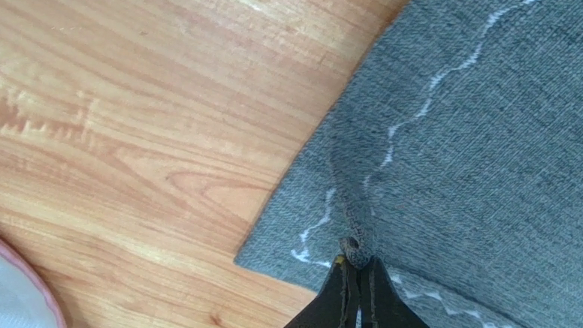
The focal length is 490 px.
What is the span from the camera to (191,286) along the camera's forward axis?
217 millimetres

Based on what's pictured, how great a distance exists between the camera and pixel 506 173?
5.84 inches

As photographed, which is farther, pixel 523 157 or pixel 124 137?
pixel 124 137

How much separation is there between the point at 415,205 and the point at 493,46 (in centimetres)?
5.7

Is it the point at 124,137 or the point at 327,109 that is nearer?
the point at 327,109

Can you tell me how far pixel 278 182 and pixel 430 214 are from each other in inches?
2.13

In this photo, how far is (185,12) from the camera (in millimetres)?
142

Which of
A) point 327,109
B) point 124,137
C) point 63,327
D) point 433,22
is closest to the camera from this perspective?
point 433,22

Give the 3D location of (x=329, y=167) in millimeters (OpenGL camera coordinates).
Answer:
(13, -1, -163)

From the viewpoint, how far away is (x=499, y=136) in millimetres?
142

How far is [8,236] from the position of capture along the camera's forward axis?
0.213 m

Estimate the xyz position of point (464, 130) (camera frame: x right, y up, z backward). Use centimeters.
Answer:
(5.3, 1.0, -14.3)

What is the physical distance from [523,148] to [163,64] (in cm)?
11.1

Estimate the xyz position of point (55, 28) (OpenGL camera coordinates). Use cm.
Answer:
(-6.6, 3.8, -15.3)

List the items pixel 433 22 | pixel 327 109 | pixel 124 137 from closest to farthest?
pixel 433 22
pixel 327 109
pixel 124 137

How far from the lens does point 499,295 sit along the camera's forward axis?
17.9 cm

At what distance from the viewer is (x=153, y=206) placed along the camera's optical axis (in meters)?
0.191

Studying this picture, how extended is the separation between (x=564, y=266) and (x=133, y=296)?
0.602ft

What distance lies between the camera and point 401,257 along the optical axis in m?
0.174

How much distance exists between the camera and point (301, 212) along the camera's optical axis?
0.177 meters

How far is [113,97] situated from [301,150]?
6.1 cm

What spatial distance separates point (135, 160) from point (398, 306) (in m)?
0.114

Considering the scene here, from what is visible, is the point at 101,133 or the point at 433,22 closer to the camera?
the point at 433,22
